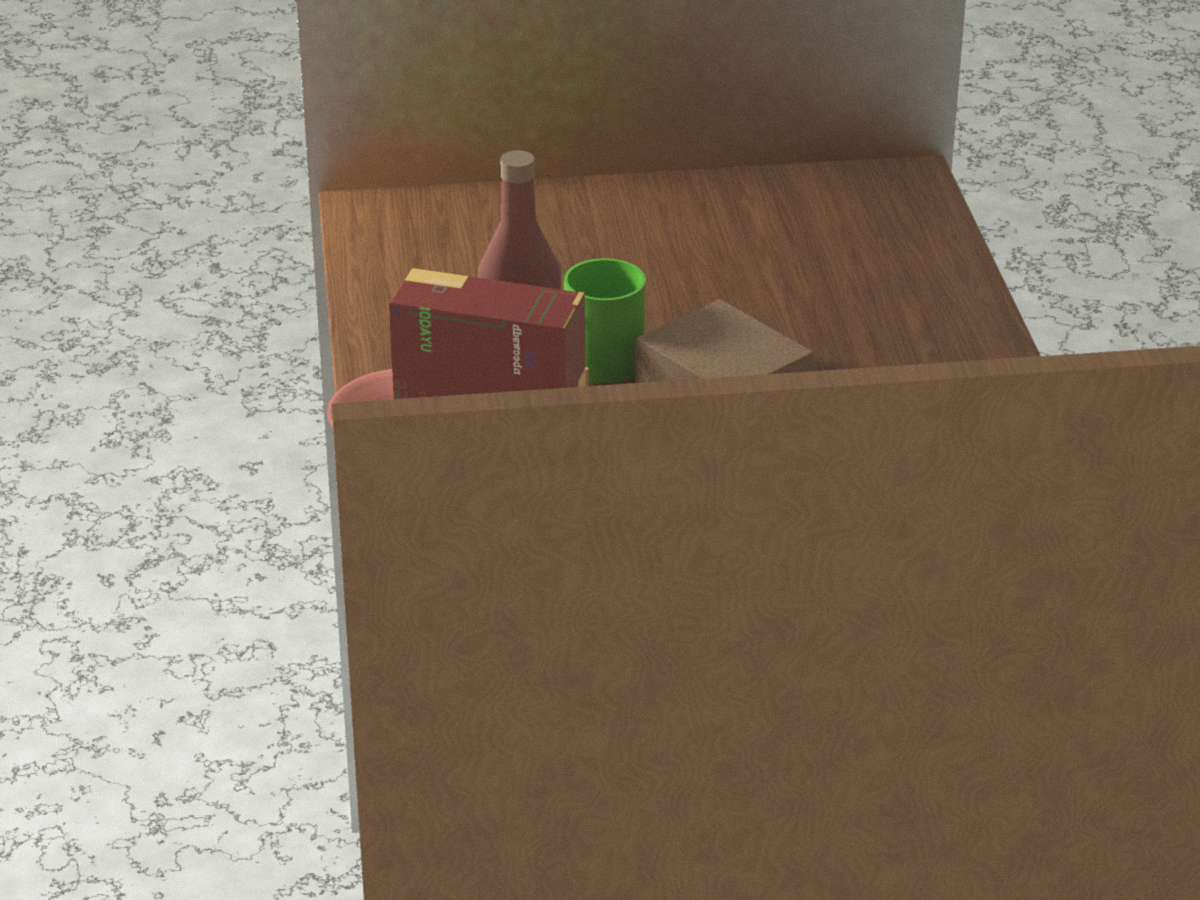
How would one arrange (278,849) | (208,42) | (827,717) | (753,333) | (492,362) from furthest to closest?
(208,42)
(278,849)
(753,333)
(492,362)
(827,717)

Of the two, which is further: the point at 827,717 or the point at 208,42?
the point at 208,42

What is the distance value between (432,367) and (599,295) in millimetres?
369

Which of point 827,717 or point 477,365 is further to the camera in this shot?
point 477,365

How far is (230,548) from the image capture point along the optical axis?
13.243 ft

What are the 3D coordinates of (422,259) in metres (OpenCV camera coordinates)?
(-0.187, -0.201, 2.872)

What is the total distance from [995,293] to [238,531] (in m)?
1.600

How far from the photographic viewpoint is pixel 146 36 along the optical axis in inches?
215.43

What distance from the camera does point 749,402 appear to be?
1785 mm

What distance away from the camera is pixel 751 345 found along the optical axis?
8.608 feet

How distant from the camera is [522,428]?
177.5cm

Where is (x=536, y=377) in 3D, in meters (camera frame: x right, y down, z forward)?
(-0.055, -0.063, 2.352)

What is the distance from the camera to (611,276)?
2692mm

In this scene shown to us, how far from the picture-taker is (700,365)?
2.594m

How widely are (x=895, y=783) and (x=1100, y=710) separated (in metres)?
0.158

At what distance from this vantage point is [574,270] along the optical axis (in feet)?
8.766

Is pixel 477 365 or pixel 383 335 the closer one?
pixel 477 365

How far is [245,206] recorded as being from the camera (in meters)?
4.894

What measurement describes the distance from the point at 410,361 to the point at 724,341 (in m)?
0.381

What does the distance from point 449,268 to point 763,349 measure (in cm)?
40.6

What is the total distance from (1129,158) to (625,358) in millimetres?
2610

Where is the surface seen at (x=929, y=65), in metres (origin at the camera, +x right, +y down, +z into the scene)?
(0.363, -0.424, 3.001)

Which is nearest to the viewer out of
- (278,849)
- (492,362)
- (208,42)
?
(492,362)
